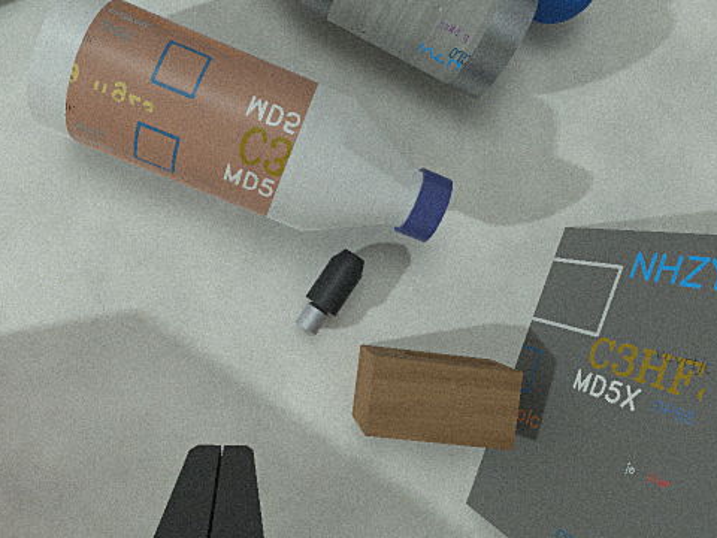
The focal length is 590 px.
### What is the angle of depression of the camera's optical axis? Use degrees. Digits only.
80

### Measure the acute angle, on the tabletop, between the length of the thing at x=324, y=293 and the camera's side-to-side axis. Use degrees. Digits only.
56

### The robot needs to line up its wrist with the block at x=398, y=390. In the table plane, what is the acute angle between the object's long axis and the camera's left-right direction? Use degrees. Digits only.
7

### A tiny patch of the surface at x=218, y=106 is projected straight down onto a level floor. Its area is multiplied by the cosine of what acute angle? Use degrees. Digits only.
2

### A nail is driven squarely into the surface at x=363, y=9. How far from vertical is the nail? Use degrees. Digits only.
60

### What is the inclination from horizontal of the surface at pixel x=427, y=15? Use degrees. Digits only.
35

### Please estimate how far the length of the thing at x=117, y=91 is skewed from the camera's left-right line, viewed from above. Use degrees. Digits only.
22

